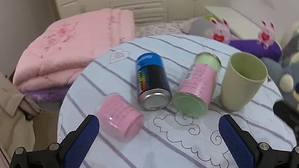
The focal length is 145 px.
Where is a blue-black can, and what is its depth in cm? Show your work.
Position in the image: (152, 82)
Opposite edges: (136, 85), (166, 77)
Size in pixels = sqrt((166 - 136)**2 + (85 - 77)**2) = 31 px
True size ~ 5.8 cm
Depth = focal length * true size / size in pixels = 145 * 5.8 / 31 = 27.1 cm
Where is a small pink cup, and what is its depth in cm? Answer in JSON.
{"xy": [120, 119], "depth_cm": 20.7}
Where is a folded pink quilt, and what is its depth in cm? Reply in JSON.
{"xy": [72, 51], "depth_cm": 74.6}
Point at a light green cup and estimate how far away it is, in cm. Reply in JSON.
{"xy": [242, 82], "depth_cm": 20.0}
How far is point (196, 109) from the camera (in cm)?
23.9
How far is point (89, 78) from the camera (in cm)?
34.8
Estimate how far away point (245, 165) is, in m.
0.061
